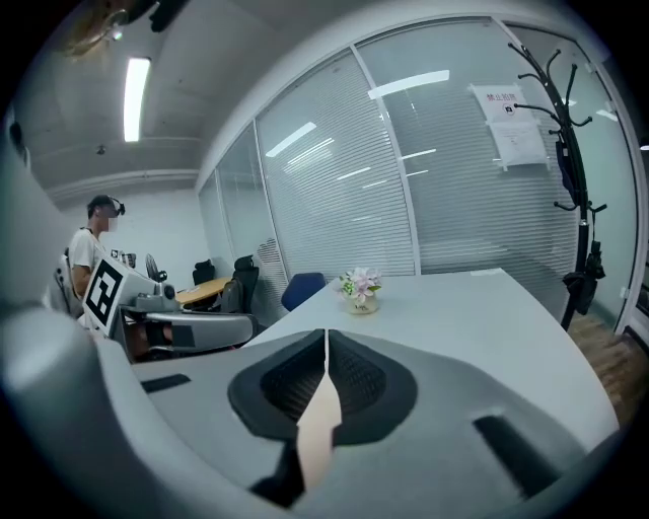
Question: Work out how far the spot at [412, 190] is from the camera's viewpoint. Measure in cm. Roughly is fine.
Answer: 69

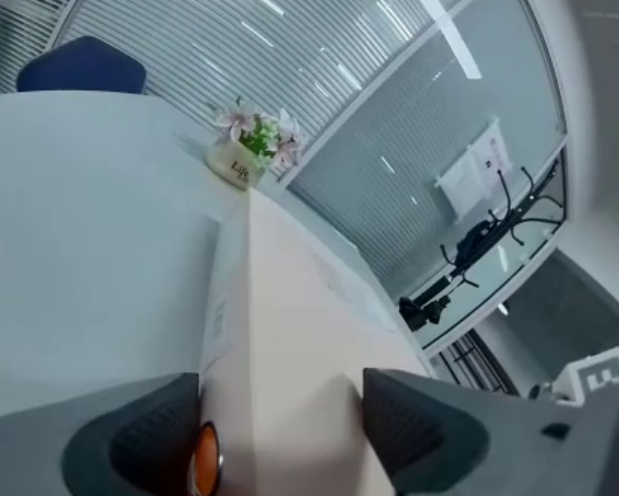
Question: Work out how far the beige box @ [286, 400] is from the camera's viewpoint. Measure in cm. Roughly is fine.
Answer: 8

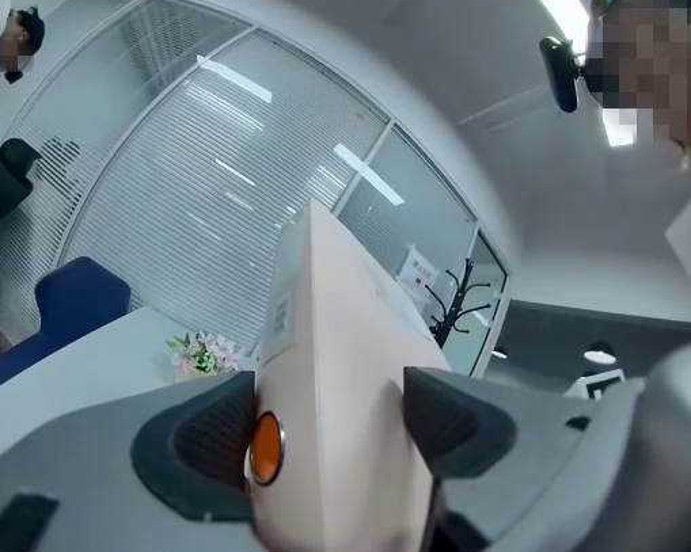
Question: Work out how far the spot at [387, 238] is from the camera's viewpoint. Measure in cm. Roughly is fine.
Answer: 114

